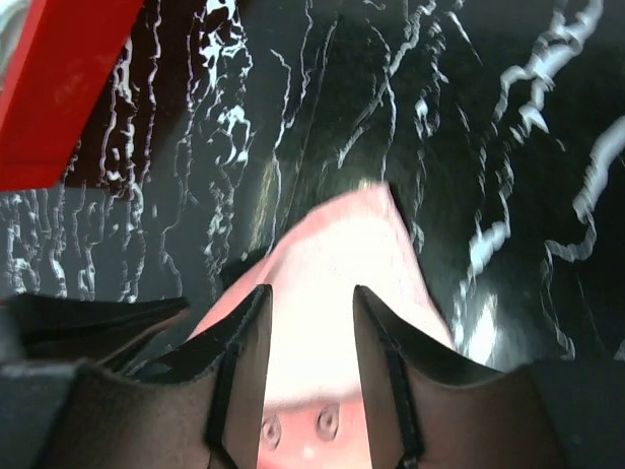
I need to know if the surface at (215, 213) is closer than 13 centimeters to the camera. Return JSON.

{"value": false}

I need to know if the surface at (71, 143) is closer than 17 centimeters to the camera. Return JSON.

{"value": false}

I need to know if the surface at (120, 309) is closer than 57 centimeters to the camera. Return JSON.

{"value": true}

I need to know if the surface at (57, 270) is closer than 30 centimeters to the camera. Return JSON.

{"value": false}

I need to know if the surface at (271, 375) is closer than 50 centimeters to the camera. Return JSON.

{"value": true}

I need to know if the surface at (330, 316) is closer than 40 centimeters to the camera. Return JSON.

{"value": true}

